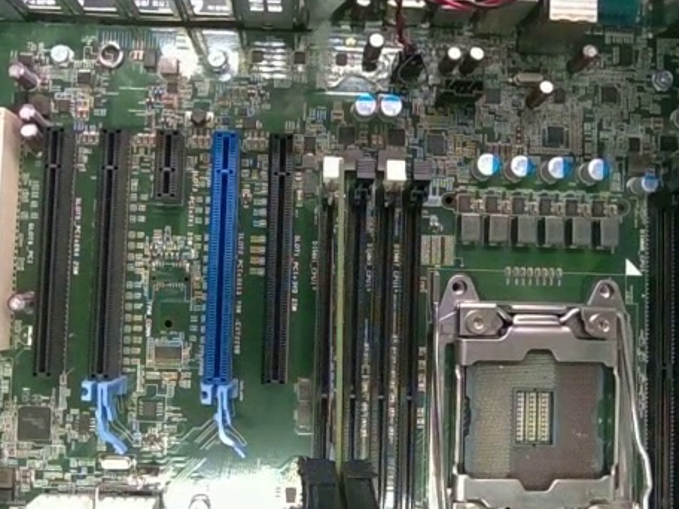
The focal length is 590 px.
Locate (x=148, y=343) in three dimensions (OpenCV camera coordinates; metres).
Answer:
(-0.069, 0.032, 0.209)

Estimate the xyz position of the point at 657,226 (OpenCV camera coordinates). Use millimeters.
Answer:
(117, -10, 221)

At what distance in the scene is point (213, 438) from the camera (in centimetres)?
20.9

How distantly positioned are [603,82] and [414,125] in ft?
0.246

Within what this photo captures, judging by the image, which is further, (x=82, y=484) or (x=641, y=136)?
(x=641, y=136)

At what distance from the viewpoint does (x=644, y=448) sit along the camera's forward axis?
219 millimetres

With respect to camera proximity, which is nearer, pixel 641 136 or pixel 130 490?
pixel 130 490

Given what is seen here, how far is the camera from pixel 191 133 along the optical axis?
21.4cm

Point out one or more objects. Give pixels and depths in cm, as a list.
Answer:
- green motherboard [176,313]: 21.0 cm
- square silver processor socket [533,410]: 21.6 cm

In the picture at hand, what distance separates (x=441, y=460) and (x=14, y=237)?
0.571ft

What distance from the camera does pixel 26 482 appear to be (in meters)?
0.202

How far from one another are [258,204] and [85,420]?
0.100 meters

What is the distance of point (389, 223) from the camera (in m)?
0.215

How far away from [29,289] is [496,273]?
0.561 ft

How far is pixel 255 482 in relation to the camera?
8.21 inches

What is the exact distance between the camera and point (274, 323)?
211 mm

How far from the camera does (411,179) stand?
20.6 cm

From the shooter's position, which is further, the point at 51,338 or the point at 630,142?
the point at 630,142
